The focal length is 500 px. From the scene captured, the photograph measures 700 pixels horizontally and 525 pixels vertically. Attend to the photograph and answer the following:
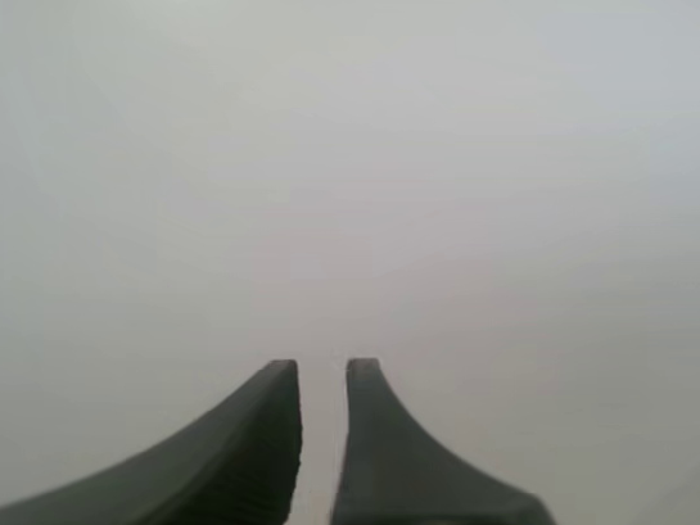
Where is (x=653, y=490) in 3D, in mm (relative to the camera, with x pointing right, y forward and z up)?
(280, 440, -212)

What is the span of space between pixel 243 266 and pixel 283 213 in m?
0.057

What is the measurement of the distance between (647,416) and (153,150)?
492mm

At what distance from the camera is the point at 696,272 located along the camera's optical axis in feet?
1.368

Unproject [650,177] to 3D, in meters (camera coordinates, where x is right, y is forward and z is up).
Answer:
(0.257, 0.410, 0.073)

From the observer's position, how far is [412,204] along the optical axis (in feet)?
1.386

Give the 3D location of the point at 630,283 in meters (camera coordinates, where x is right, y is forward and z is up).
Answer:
(0.245, 0.421, -0.018)

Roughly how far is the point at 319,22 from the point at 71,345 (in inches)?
13.78

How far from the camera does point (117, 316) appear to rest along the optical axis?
446 mm

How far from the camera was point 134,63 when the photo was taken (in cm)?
42.0

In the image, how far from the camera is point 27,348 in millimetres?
454

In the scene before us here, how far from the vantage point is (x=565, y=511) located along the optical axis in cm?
44.7

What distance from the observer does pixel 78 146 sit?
430 mm

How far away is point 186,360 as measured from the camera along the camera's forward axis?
1.469ft

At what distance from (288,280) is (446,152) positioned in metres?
0.173

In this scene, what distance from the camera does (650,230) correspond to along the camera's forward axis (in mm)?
415

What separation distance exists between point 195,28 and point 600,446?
0.504 meters
